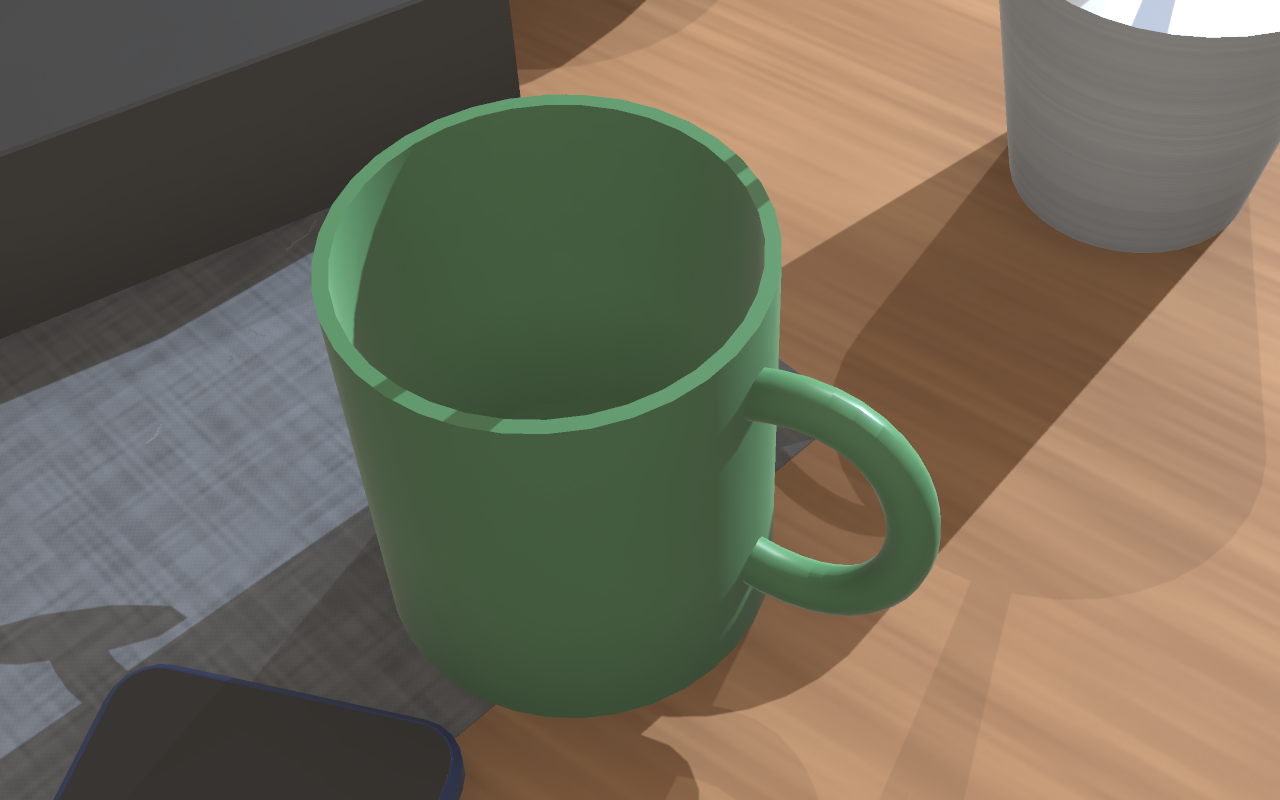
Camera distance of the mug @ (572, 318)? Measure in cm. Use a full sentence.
The picture puts the mug @ (572, 318) at a depth of 38.4 cm.

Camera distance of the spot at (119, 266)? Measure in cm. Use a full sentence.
The picture puts the spot at (119, 266) at a depth of 43.3 cm.

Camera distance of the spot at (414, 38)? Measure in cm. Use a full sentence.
The picture puts the spot at (414, 38) at a depth of 43.1 cm.

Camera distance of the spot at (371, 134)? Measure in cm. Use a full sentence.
The picture puts the spot at (371, 134) at a depth of 44.5 cm.

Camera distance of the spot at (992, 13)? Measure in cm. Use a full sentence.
The picture puts the spot at (992, 13) at a depth of 49.6 cm.

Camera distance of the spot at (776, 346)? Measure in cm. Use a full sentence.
The picture puts the spot at (776, 346) at a depth of 31.9 cm.

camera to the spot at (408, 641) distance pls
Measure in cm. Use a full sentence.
The spot at (408, 641) lies at roughly 37.1 cm from the camera.

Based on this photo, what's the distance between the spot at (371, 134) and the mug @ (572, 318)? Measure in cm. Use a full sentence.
distance from the spot at (371, 134) to the mug @ (572, 318) is roughly 9.5 cm

